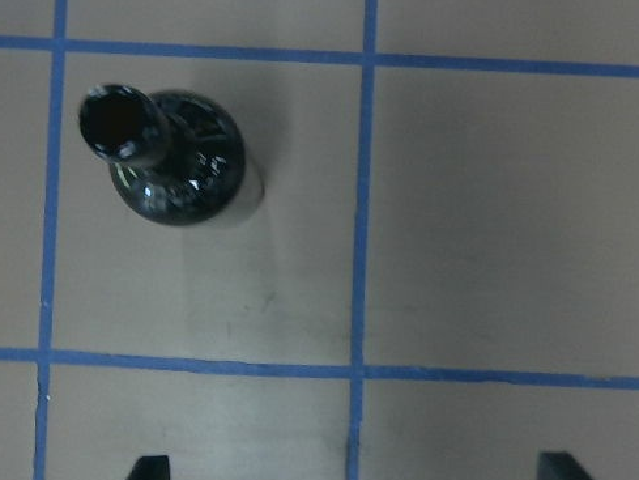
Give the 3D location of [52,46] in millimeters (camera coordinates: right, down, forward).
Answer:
(-207, -150, 466)

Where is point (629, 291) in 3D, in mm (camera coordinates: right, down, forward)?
(240, 40, 475)

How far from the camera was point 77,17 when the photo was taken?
466mm

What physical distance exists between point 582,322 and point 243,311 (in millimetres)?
263

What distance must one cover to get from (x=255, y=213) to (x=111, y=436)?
20.5 cm

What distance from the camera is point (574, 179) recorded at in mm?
474

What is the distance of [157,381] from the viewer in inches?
18.30

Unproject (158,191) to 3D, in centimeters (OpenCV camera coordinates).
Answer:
(-7.8, -2.3, 29.0)

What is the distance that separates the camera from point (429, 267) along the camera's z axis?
0.47 metres

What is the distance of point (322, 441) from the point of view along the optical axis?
467mm

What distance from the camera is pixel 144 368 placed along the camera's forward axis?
46.5 centimetres

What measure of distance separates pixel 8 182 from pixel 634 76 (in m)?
0.49

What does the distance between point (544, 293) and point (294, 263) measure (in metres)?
0.20

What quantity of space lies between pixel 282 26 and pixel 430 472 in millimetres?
364

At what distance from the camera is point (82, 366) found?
46.3 centimetres

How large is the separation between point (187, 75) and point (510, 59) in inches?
9.86

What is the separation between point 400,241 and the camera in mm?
471

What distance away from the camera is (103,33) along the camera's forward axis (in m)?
0.47
